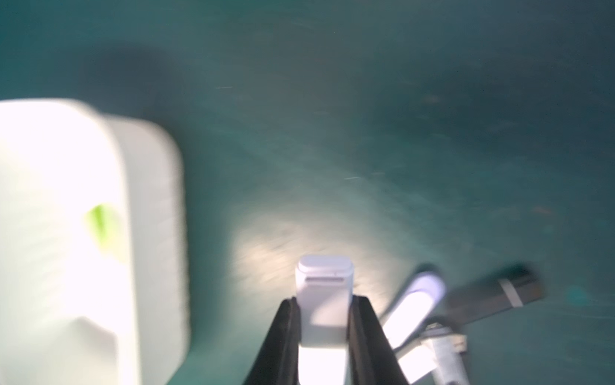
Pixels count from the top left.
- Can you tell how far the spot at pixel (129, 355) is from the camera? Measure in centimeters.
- approximately 17.8 cm
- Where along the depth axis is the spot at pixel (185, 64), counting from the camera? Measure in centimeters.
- approximately 20.7 cm
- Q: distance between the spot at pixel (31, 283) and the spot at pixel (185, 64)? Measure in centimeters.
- approximately 23.9 cm
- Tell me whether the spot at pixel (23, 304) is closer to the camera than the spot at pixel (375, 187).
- no
